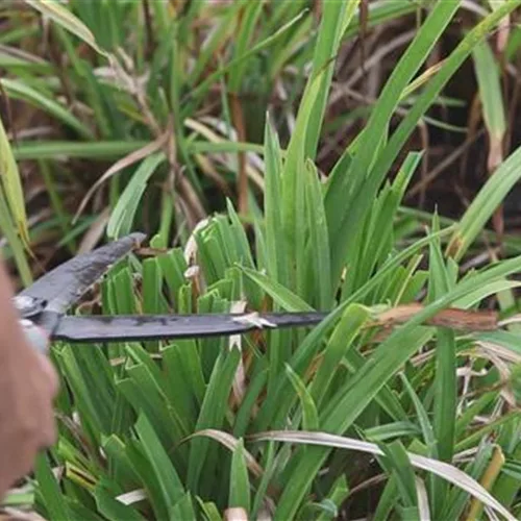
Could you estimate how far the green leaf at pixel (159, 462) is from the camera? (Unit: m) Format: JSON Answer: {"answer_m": 1.72}
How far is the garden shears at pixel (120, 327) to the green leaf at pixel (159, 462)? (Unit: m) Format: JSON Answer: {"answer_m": 0.16}
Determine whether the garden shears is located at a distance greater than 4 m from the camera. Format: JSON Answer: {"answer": false}
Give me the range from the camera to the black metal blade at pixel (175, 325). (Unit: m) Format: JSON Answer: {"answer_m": 1.60}
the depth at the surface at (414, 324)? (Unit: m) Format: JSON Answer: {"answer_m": 1.69}
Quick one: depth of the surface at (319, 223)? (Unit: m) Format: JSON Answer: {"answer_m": 1.76}
